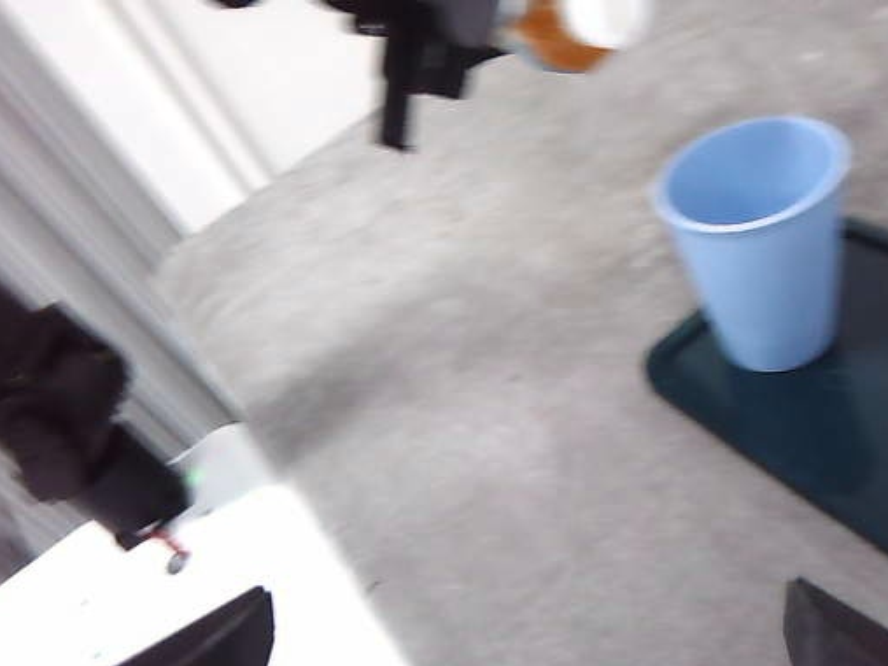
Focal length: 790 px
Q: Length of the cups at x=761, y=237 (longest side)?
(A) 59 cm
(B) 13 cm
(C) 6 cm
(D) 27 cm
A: (B) 13 cm
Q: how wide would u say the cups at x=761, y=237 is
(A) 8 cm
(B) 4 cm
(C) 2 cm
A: (A) 8 cm
